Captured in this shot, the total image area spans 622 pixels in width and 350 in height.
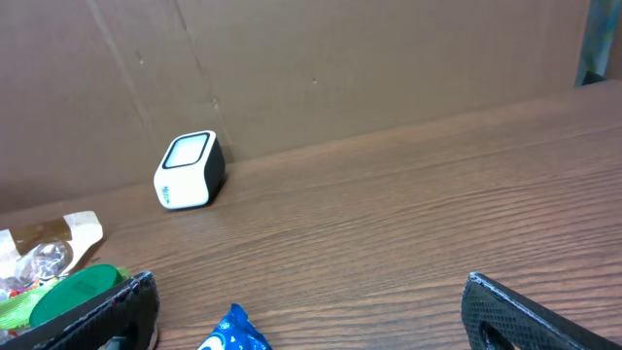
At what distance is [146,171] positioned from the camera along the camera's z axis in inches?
26.12

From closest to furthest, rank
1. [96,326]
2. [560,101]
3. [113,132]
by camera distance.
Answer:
[96,326]
[560,101]
[113,132]

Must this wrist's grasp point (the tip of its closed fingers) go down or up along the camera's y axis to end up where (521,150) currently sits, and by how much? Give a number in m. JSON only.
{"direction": "up", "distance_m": 0.068}

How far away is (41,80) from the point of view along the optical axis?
577mm

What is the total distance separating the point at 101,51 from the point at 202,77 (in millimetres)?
180

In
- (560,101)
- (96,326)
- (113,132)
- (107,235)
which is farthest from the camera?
(113,132)

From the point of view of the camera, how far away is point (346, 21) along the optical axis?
1.737ft

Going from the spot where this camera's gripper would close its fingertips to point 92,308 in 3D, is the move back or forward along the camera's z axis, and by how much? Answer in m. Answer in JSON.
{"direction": "back", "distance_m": 0.026}

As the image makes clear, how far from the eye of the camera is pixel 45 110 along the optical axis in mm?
604

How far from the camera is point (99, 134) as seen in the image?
626mm

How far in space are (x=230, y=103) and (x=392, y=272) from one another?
1.419ft

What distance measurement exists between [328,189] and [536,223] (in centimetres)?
25.6

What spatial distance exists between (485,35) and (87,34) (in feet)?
2.253

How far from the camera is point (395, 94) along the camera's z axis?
58.6 centimetres

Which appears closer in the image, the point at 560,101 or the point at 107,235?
the point at 107,235

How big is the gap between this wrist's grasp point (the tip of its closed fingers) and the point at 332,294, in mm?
224

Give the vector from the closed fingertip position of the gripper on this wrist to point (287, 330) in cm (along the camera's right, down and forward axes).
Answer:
(-1.9, 10.5, 18.5)

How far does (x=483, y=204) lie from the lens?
1.189ft

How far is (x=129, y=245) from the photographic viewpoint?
18.19 inches

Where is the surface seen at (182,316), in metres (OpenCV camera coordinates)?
(-0.130, 0.147, 0.322)

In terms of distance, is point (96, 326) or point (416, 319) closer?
point (96, 326)

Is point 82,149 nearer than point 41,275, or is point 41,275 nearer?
point 41,275

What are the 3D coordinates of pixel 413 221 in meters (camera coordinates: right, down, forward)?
(0.122, 0.055, 0.366)

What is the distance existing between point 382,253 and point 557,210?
18.8 centimetres

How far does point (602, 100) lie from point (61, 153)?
100.4cm

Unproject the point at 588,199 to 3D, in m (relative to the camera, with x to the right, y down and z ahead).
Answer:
(0.297, 0.028, 0.331)

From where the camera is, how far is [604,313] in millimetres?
232
